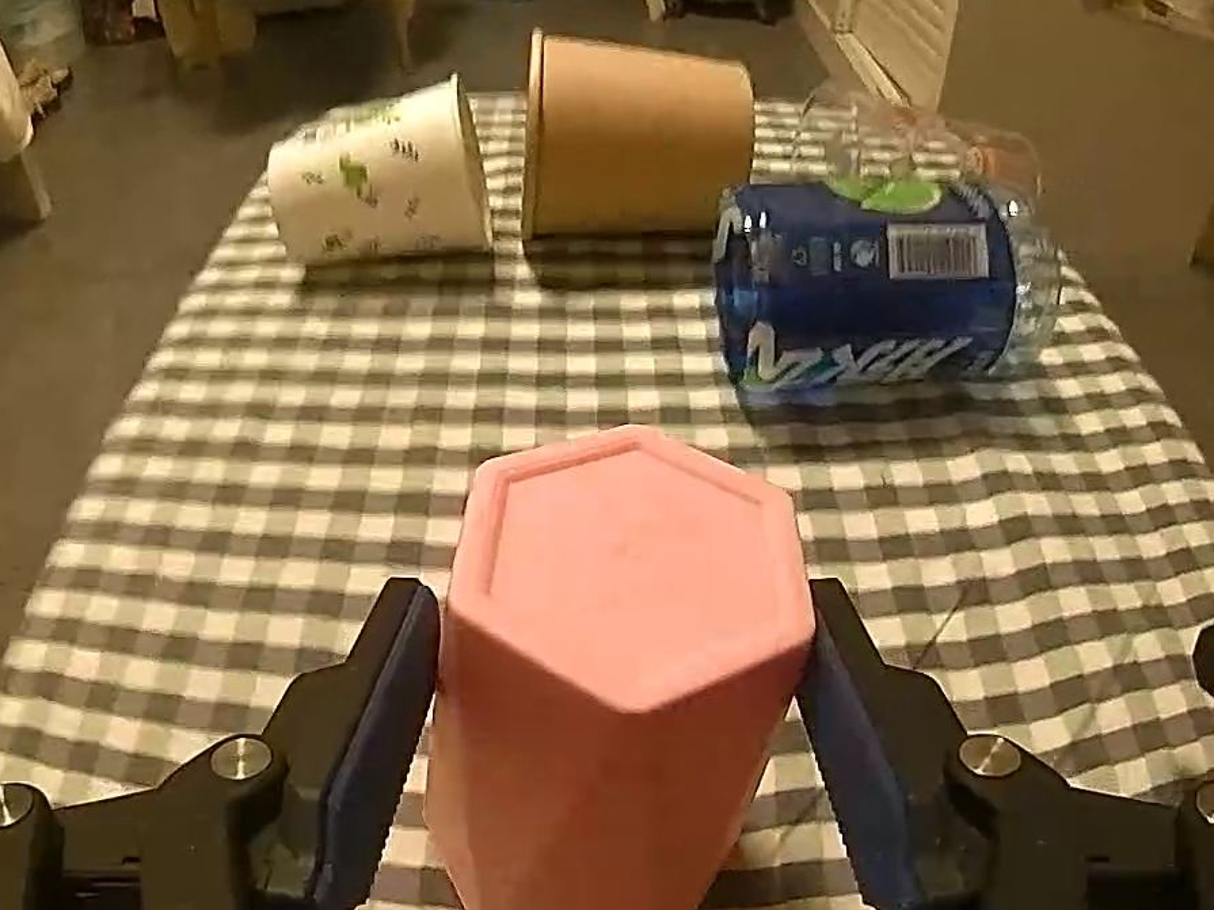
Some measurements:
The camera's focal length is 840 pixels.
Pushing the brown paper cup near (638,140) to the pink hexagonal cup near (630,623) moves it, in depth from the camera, closer
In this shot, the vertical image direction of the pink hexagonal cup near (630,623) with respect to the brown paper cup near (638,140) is down.
